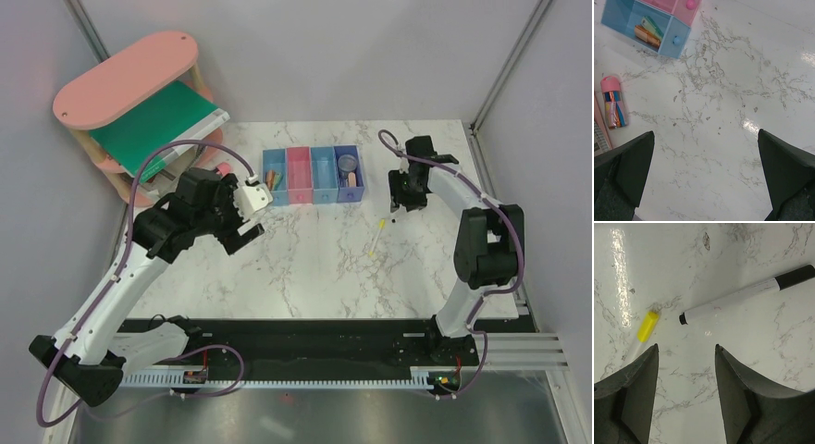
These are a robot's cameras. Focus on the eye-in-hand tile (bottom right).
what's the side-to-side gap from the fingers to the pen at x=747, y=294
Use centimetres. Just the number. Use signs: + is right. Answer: 5.3
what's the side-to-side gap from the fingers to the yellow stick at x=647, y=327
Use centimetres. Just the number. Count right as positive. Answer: -3.9
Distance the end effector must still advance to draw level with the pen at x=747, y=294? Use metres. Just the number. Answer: 0.053
